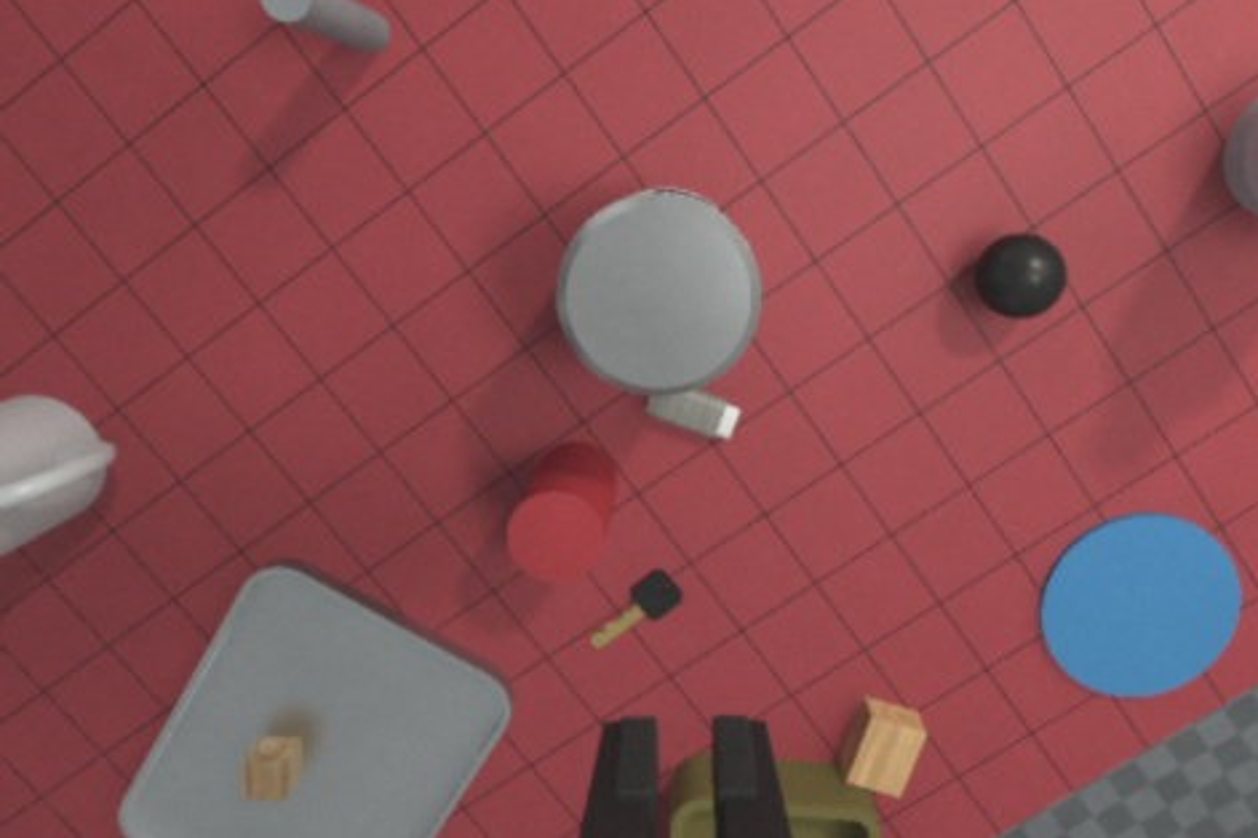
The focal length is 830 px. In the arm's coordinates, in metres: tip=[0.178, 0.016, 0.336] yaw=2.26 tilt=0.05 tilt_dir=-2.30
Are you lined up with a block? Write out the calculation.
Block: pixel (882, 745)
Where the gripper would land: (686, 406)
Gap right in the picture ≈ 0.101 m
Gap up in the picture ≈ -0.181 m
Picture right, in the arm's axes = (cos(yaw), sin(yaw)) = (cos(2.26), sin(2.26)) = (-0.636, 0.772)
Picture up, in the arm's axes = (-sin(yaw), cos(yaw)) = (-0.772, -0.636)
Move = gap right × picture right + gap up × picture up = 0.101 × (-0.636, 0.772) + (-0.181) × (-0.772, -0.636) = (0.075, 0.193) m
New position = tip + move = (0.178, 0.016) + (0.075, 0.193) = (0.253, 0.209) m
Distance to move = √(0.075² + 0.193²) = 0.207 m
Lined up (within 0.02 m)? 0.207 ≥ 0.02, so no
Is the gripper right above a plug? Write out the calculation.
Plug: pixel (695, 412)
Where the gripper would land: (686, 406)
Gap right in the picture ≈ 0.004 m
Gap up in the picture ≈ -0.002 m
Picture right, in the arm's axes = (cos(yaw), sin(yaw)) = (cos(2.26), sin(2.26)) = (-0.636, 0.772)
Picture up, in the arm's axes = (-sin(yaw), cos(yaw)) = (-0.772, -0.636)
Move = gap right × picture right + gap up × picture up = 0.004 × (-0.636, 0.772) + (-0.002) × (-0.772, -0.636) = (-0.001, 0.004) m
New position = tip + move = (0.178, 0.016) + (-0.001, 0.004) = (0.177, 0.020) m
Distance to move = √((-0.001)² + 0.004²) = 0.004 m
Lined up (within 0.02 m)? 0.004 < 0.02, so yes
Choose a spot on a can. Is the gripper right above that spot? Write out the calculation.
Can: pixel (658, 292)
Where the gripper would land: (686, 406)
Gap right in the picture ≈ -0.010 m
Gap up in the picture ≈ 0.071 m
Picture right, in the arm's axes = (cos(yaw), sin(yaw)) = (cos(2.26), sin(2.26)) = (-0.636, 0.772)
Picture up, in the arm's axes = (-sin(yaw), cos(yaw)) = (-0.772, -0.636)
Move = gap right × picture right + gap up × picture up = -0.010 × (-0.636, 0.772) + 0.071 × (-0.772, -0.636) = (-0.048, -0.053) m
New position = tip + move = (0.178, 0.016) + (-0.048, -0.053) = (0.130, -0.037) m
Distance to move = √((-0.048)² + (-0.053)²) = 0.072 m
Lined up (within 0.02 m)? 0.072 ≥ 0.02, so no
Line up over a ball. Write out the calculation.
Ball: pixel (1021, 276)
Where the gripper would land: (686, 406)
Gap right in the picture ≈ 0.148 m
Gap up in the picture ≈ 0.068 m
Picture right, in the arm's axes = (cos(yaw), sin(yaw)) = (cos(2.26), sin(2.26)) = (-0.636, 0.772)
Picture up, in the arm's axes = (-sin(yaw), cos(yaw)) = (-0.772, -0.636)
Move = gap right × picture right + gap up × picture up = 0.148 × (-0.636, 0.772) + 0.068 × (-0.772, -0.636) = (-0.147, 0.071) m
New position = tip + move = (0.178, 0.016) + (-0.147, 0.071) = (0.031, 0.087) m
Distance to move = √((-0.147)² + 0.071²) = 0.163 m
Already lined up (within 0.02 m)? 0.163 ≥ 0.02, so no
